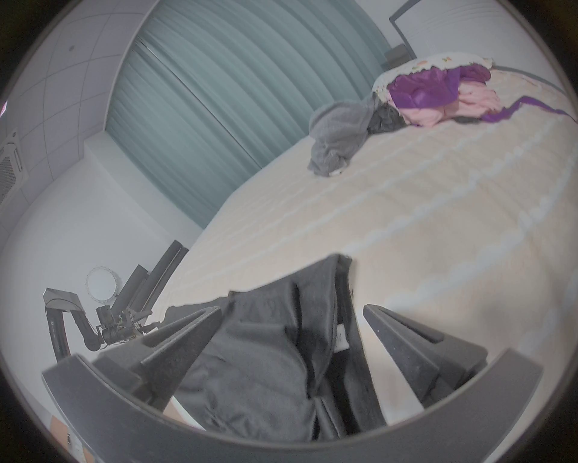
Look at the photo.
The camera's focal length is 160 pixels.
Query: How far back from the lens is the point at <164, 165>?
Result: 1725 mm.
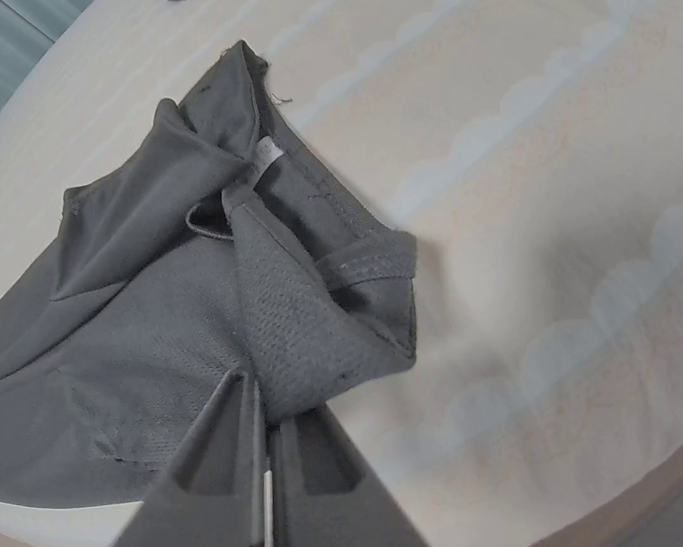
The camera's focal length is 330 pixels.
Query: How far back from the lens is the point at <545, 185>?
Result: 113 mm.
